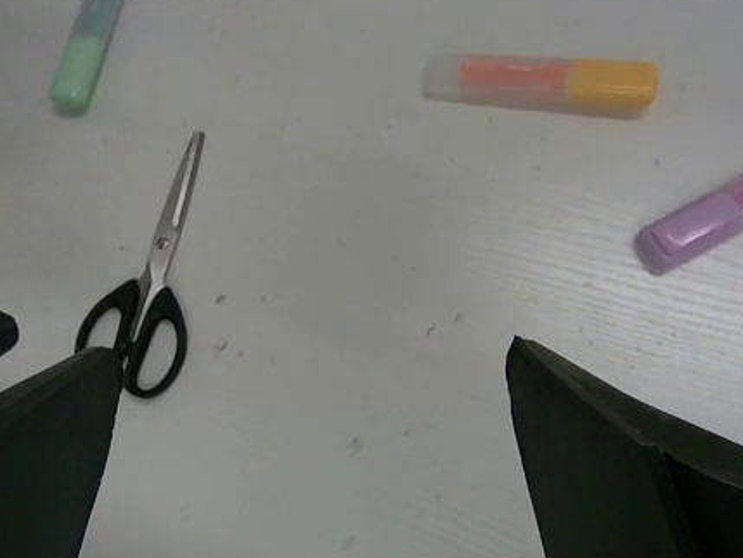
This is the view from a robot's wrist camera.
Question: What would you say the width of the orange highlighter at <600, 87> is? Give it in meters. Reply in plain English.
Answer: For the orange highlighter at <600, 87>, the width is 0.026 m.

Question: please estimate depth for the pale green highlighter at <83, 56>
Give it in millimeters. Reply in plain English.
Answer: From where the picture was taken, the pale green highlighter at <83, 56> is about 420 mm away.

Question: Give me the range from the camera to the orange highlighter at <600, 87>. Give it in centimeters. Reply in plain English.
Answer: Looking through the camera, the orange highlighter at <600, 87> is about 34.8 cm away.

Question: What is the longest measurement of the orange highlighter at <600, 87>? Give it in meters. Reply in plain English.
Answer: Along its longest axis, the orange highlighter at <600, 87> measures 0.121 m.

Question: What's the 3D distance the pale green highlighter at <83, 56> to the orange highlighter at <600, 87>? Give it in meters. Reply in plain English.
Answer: From the pale green highlighter at <83, 56> to the orange highlighter at <600, 87> it is 0.302 m.

